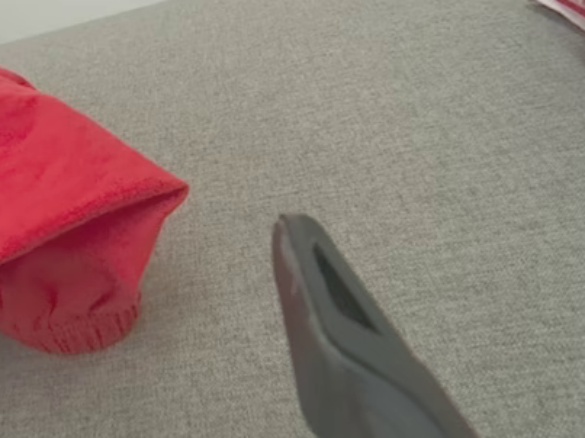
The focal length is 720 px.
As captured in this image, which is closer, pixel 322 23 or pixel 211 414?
pixel 211 414

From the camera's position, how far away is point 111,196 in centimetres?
15.6

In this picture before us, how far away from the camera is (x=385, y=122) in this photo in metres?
0.27

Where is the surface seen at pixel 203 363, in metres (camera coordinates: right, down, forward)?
(-0.025, 0.040, 0.197)

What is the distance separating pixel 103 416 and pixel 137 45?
0.24 meters

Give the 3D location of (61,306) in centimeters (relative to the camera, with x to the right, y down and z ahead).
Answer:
(-6.2, 2.4, 18.3)

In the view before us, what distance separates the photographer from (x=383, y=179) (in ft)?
0.81

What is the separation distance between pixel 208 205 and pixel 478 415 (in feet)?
0.36

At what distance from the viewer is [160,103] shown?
0.31 m

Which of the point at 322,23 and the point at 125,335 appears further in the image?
the point at 322,23

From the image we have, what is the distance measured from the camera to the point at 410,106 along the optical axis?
0.909 ft

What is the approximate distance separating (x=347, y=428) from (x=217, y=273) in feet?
0.46

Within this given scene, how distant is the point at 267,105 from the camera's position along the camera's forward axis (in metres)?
0.29

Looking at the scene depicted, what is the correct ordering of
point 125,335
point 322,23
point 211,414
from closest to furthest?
1. point 211,414
2. point 125,335
3. point 322,23

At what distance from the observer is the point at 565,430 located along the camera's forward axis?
0.577 feet

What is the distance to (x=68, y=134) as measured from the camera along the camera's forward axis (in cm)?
16.6

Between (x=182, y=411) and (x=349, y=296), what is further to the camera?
(x=182, y=411)

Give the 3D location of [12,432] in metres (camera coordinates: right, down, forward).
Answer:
(-0.076, 0.059, 0.184)

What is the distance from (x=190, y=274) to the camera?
0.22 metres

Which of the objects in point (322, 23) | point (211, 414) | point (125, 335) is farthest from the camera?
point (322, 23)

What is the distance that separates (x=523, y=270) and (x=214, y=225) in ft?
0.31

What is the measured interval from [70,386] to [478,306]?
0.375 ft

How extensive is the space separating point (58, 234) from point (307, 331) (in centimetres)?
9.1
